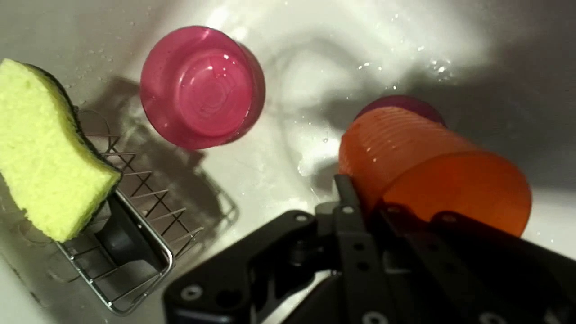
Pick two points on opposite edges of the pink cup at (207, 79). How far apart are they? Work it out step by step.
True span ≈ 12.2 cm
Edges: (167, 140), (233, 40)
Span in the image = √((233 − 167)² + (140 − 40)²) = 120 px
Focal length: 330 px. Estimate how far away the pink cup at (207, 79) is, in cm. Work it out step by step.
Depth = focal length × true span / span in the image = 330 × 12.2 / 120 = 33.5 cm
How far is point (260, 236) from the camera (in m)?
0.110
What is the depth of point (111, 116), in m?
0.375
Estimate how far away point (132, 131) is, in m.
0.386
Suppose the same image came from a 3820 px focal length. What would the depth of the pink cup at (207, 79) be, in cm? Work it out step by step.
Depth = focal length × true span / span in the image = 3820 × 12.2 / 120 = 388.4 cm
